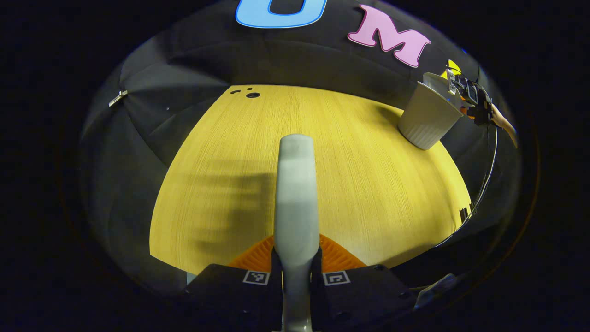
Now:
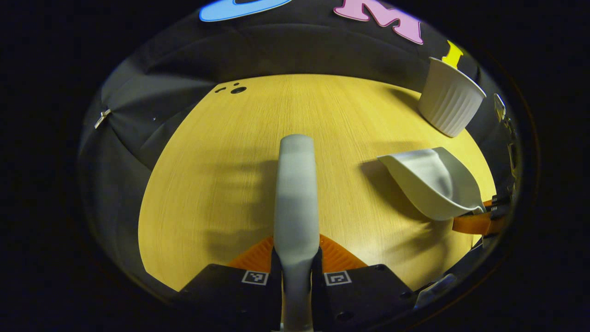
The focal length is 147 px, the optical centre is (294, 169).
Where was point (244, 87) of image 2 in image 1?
[258, 93]
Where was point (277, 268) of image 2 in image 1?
on the gripper
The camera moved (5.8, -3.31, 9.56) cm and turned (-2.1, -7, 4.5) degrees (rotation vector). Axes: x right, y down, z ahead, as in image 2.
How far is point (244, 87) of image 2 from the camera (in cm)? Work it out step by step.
Match in image 1: (258, 93)
Lens distortion: too large to triangulate
Estimated depth ≈ 40.6 cm
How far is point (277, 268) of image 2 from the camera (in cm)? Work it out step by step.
Match in image 1: it moves with the camera, so can't triangulate
Estimated depth ≈ 8.0 cm
